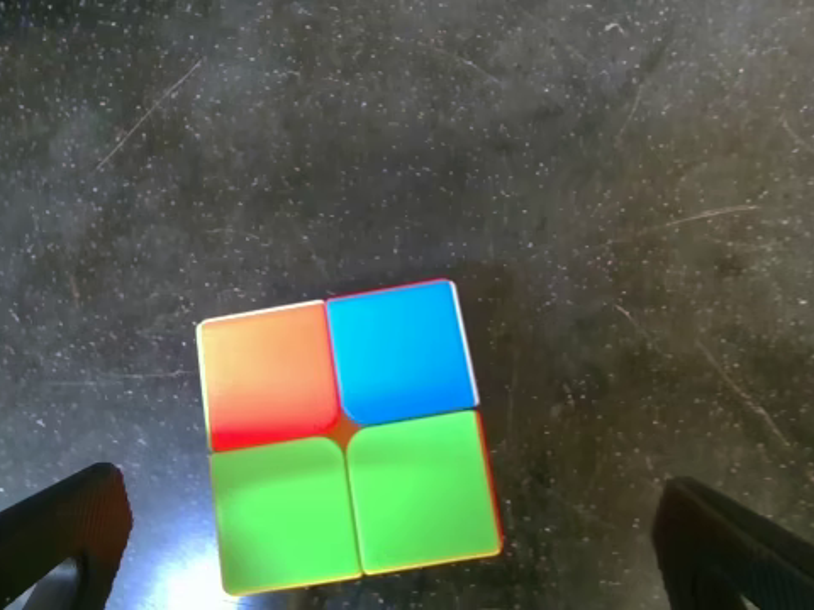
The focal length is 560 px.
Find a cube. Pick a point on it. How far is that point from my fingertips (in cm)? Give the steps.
Where the fingertips would meet: at (393, 480), depth: about 9.9 cm
Cube: at (404, 373), depth: about 10.1 cm
Ahead = object depth - fingertip depth = 10.1 - 9.9 = 0.2 cm
Right of the fingertips: about 0.2 cm
Down from the fingertips: about -1.9 cm
Total distance = sqrt(ahead^2 + right^2 + down^2) = sqrt(0.2^2 + 0.2^2 + (-1.9)^2) = 1.9 cm
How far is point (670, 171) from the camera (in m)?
0.157
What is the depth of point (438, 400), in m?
0.100
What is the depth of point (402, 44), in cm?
17.0
